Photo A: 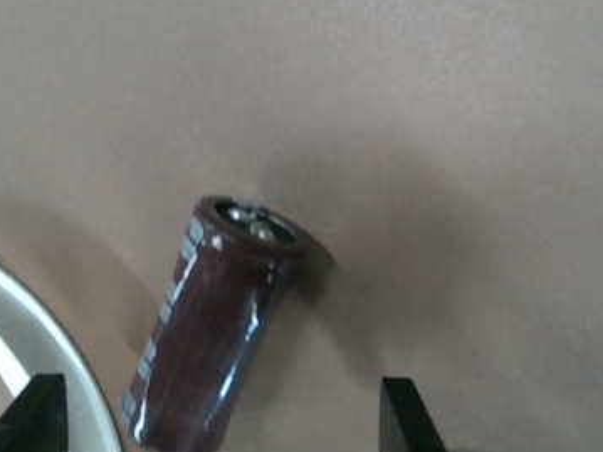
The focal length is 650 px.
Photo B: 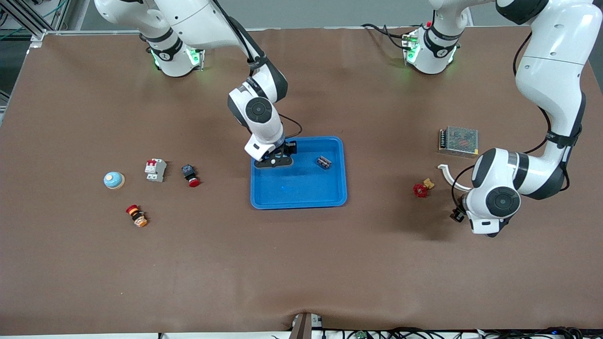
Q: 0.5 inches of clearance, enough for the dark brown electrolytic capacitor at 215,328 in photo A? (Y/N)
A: N.
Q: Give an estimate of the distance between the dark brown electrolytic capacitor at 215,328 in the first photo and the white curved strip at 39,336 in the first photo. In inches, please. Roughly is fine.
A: About 3 inches.
